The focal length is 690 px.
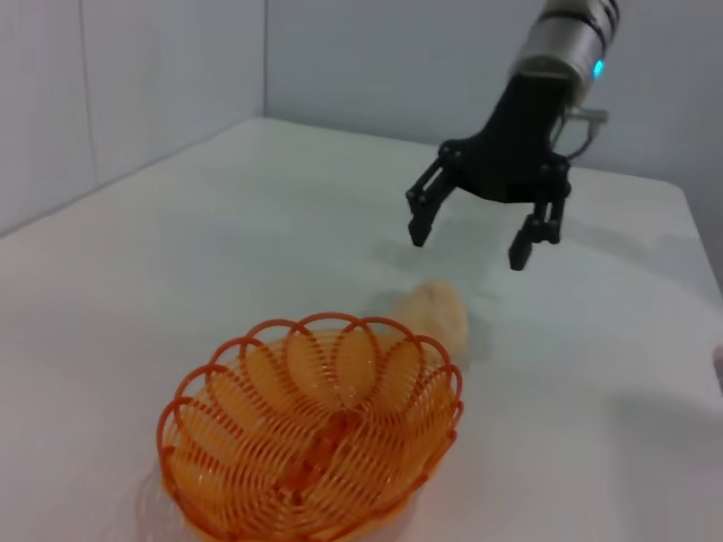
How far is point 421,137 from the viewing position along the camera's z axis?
3.148 feet

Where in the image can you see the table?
(469,248)

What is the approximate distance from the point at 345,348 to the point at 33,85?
357 millimetres

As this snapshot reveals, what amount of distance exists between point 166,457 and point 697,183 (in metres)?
0.805

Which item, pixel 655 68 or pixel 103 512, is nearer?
pixel 103 512

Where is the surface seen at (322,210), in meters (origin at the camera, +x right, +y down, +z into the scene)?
(-0.032, -0.065, 0.706)

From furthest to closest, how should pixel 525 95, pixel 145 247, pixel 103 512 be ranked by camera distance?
pixel 145 247, pixel 525 95, pixel 103 512

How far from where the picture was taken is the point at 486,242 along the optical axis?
675 mm

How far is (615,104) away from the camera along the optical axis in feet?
2.910

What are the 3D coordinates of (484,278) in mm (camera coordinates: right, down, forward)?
(114, 4, 605)

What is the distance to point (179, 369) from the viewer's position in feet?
1.478

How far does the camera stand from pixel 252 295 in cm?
54.1

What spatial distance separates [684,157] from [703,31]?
0.155 meters

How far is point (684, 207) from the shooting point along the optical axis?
821 mm

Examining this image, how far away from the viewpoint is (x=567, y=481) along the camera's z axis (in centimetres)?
39.6

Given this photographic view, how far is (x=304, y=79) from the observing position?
0.973 metres

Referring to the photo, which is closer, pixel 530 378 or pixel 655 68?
pixel 530 378

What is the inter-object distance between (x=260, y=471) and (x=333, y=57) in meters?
0.709
